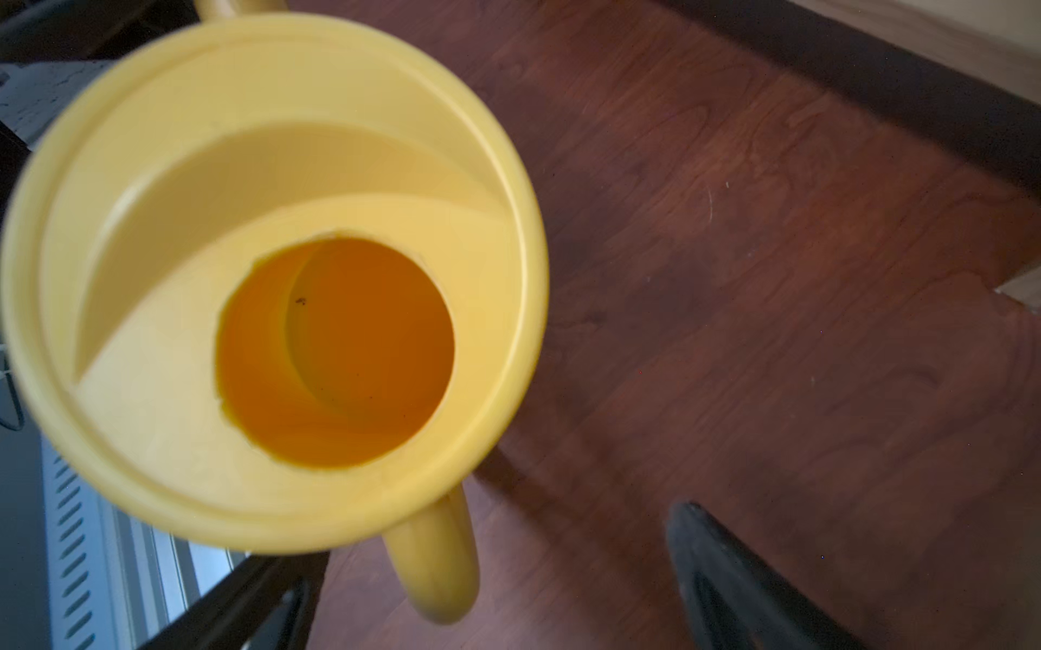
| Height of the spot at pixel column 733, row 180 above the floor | 0.0 inches |
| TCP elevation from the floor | 3.3 inches |
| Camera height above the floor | 7.4 inches |
